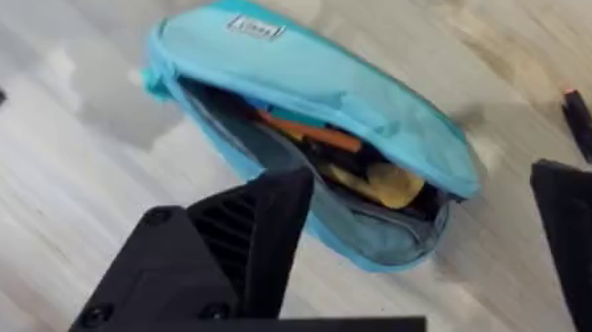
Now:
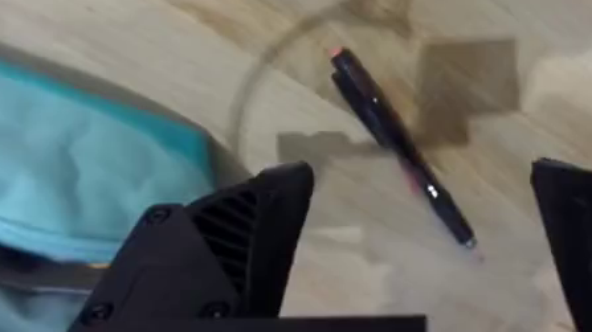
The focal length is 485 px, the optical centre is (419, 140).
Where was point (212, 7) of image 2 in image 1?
[489, 48]
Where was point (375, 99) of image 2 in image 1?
out of view
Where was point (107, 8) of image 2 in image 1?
[421, 39]
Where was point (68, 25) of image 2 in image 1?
[394, 47]
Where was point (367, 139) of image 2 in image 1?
[576, 158]
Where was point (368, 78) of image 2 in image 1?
[588, 113]
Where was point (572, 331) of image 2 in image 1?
out of view
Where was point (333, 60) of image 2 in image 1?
[564, 95]
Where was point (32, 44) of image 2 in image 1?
[368, 55]
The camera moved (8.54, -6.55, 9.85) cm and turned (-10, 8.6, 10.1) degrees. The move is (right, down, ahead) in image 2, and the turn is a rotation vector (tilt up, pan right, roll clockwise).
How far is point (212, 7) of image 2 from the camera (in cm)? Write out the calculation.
In image 1: (489, 48)
Lens distortion: small
With the camera's turn undone = (489, 48) rotated by (10, -8.6, -10.1) degrees = (392, -47)
Disparity in x = 392 − 212 = 180 px
Pixels from centre = 392 − 419 = -27 px
Depth = (focal length × move right − pixels from centre × move ahead) ÷ disparity = (485 × 8.54 − (-27) × 9.85) ÷ 180 = (4141.9 − (-265.95)) ÷ 180 = 4407.85 ÷ 180 = 24.5 cm
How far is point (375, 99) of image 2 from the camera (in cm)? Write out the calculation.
In image 1: out of view, so can't triangulate
Depth ≈ 25.3 cm
